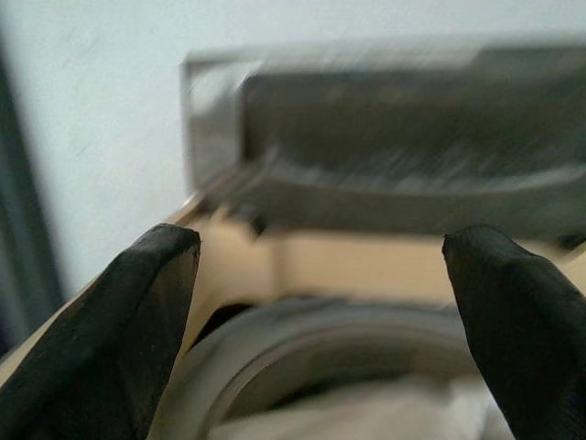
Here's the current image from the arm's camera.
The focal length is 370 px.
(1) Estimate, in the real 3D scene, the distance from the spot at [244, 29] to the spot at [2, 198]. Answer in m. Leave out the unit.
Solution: 0.440
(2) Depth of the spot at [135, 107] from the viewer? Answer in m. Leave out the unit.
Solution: 0.486
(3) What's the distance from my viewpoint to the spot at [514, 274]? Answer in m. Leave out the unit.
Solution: 0.071
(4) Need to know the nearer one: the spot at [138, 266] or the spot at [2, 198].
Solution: spot at [138, 266]
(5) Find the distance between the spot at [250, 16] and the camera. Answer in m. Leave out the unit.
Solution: 0.405
